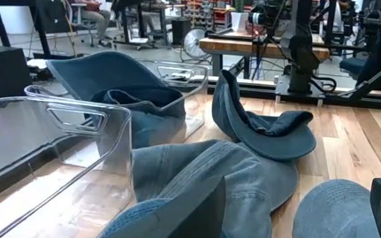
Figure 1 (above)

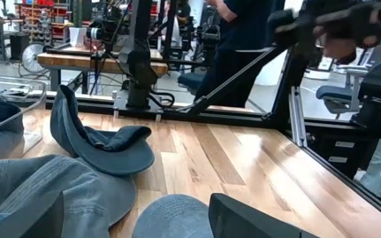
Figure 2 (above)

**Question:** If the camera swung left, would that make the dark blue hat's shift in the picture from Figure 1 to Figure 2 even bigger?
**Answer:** No.

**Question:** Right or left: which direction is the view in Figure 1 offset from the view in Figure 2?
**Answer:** Left.

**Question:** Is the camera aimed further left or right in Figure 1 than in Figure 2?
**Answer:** Left.

